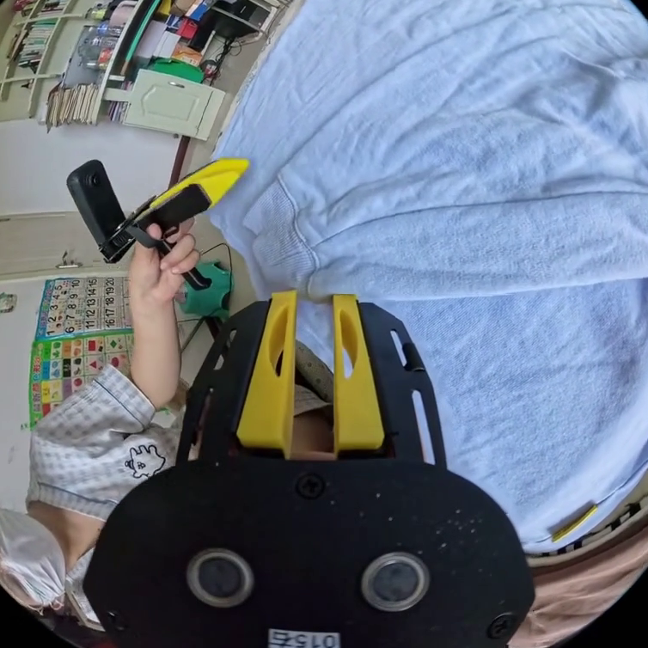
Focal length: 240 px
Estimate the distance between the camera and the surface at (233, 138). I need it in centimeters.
30.2 cm
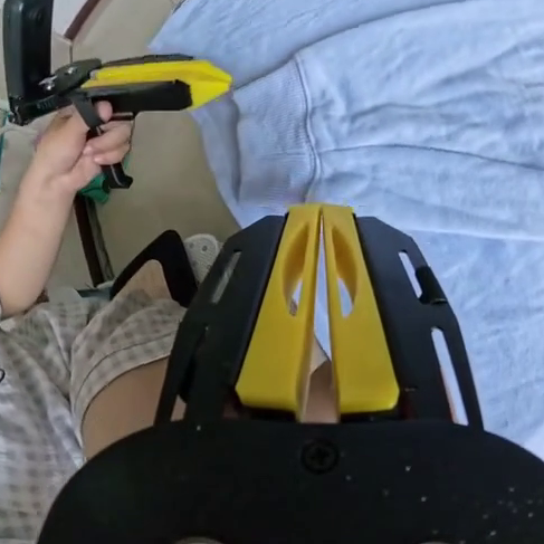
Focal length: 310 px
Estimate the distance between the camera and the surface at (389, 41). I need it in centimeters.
20.7 cm
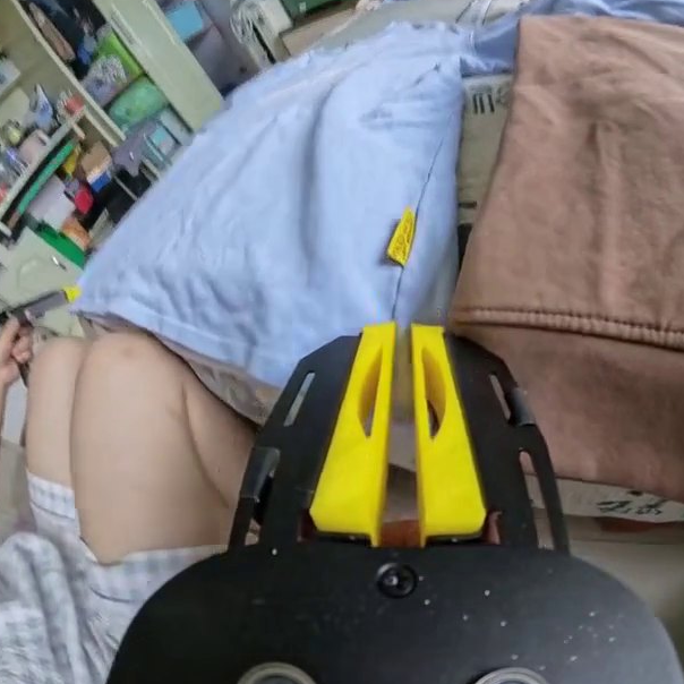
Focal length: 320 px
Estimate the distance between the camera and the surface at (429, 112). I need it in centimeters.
27.6 cm
